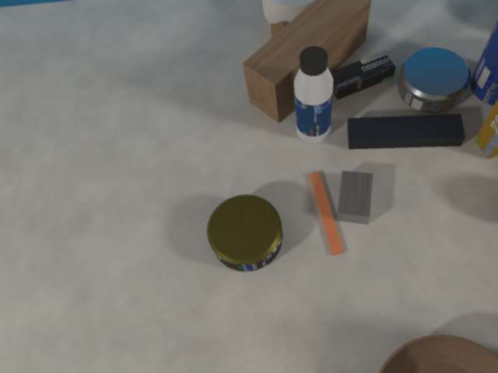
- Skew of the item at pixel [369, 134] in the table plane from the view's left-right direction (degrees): 2
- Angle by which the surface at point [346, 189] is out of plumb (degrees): 90
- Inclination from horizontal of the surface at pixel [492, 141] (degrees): 90
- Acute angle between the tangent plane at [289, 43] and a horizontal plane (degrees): 0
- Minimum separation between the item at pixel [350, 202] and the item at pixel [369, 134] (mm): 42
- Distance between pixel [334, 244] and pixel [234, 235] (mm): 116
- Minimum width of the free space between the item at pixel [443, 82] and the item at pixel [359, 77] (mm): 6
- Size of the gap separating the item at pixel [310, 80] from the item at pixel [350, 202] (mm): 59
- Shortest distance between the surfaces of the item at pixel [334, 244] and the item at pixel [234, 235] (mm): 48
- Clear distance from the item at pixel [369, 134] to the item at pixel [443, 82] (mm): 14
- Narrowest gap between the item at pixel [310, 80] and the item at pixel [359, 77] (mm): 32
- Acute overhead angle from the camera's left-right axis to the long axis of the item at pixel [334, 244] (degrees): 79
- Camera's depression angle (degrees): 62
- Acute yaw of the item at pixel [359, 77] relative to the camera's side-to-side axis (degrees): 21
